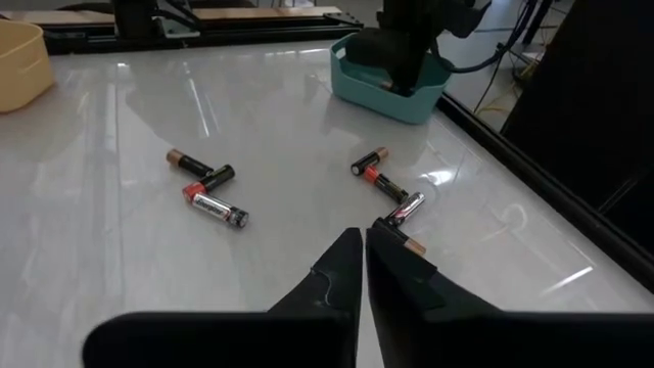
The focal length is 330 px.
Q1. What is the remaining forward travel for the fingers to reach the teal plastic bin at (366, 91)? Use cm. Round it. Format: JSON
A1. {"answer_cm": 34}

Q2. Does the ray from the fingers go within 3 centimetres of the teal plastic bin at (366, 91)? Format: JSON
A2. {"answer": false}

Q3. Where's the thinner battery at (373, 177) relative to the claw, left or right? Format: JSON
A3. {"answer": "right"}

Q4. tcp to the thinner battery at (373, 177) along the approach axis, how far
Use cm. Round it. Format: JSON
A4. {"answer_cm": 22}

